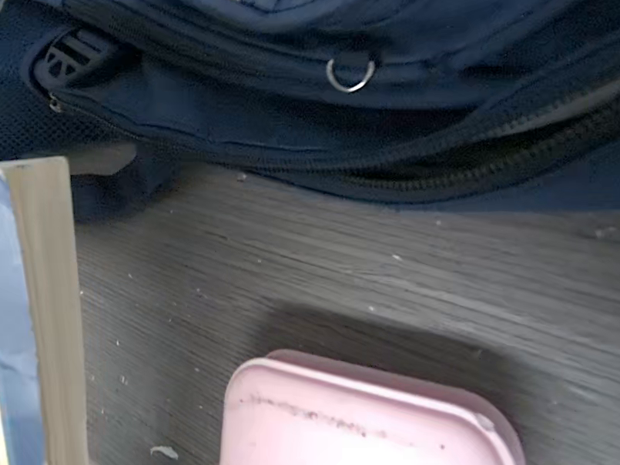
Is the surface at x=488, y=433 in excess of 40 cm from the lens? No
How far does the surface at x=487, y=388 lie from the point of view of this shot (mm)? Estimated at 200 mm.
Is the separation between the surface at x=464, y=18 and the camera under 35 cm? Yes
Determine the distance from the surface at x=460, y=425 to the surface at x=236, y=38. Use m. About 0.131 m apart.
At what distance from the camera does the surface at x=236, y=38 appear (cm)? Roughly 17.9 cm.
